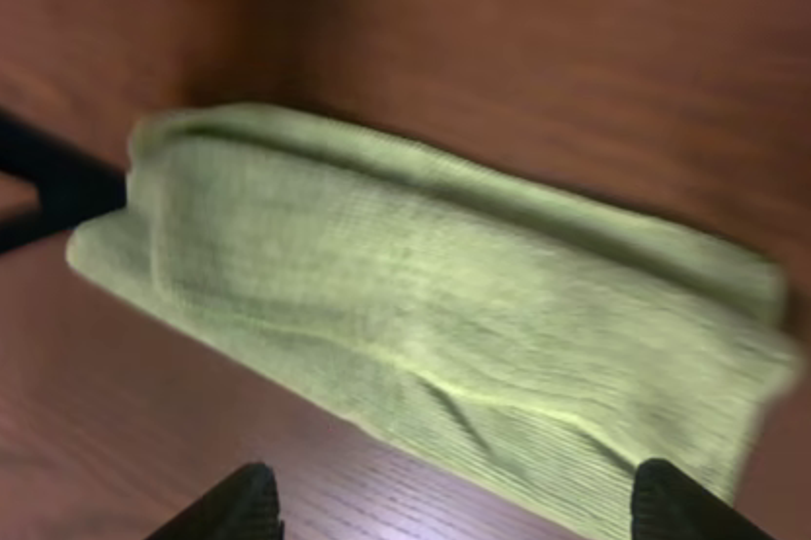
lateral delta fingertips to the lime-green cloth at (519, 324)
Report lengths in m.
0.028 m right
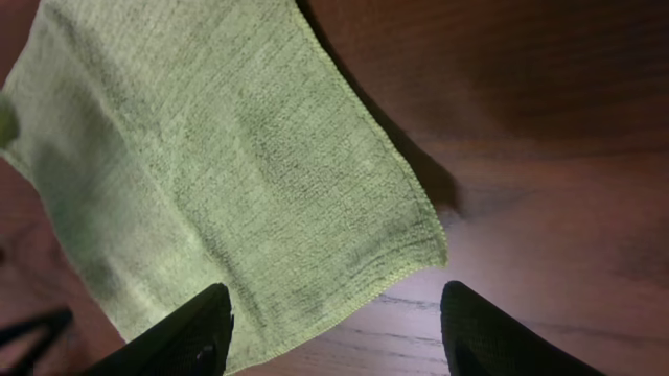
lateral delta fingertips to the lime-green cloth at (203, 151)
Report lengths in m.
0.085 m left
